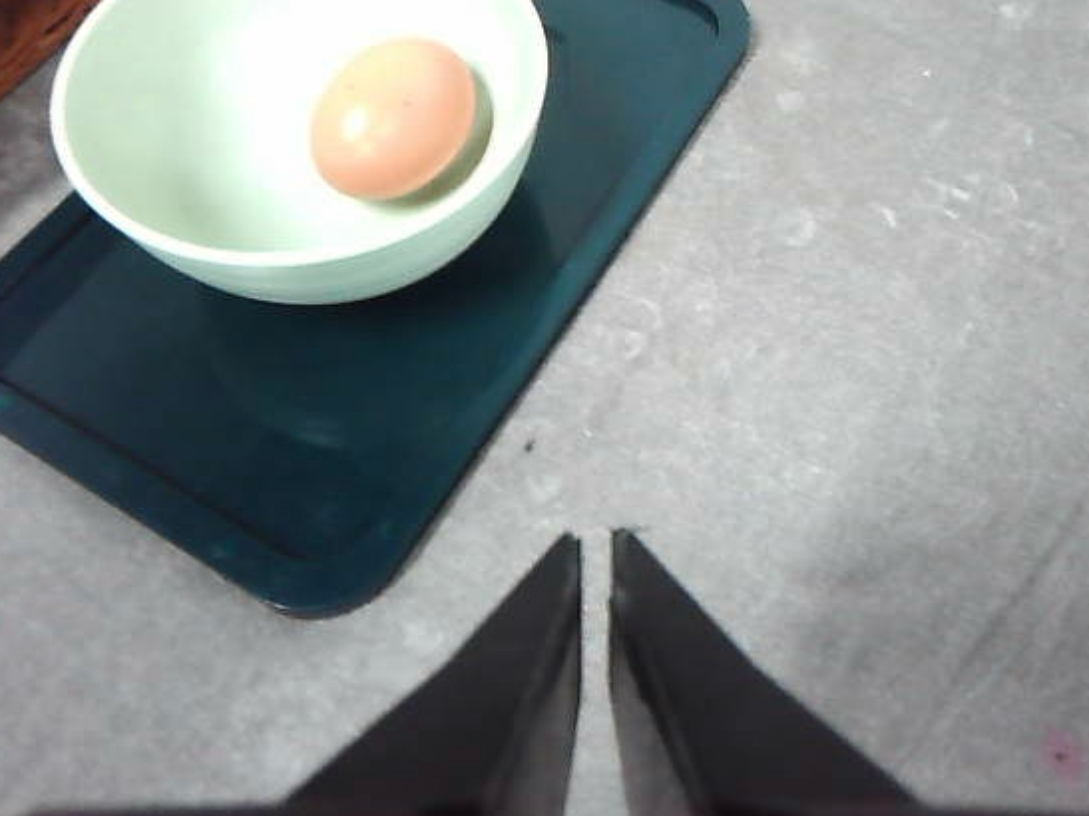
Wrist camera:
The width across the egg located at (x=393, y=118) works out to 2.0in.
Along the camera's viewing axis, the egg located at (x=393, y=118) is 10.4in out.
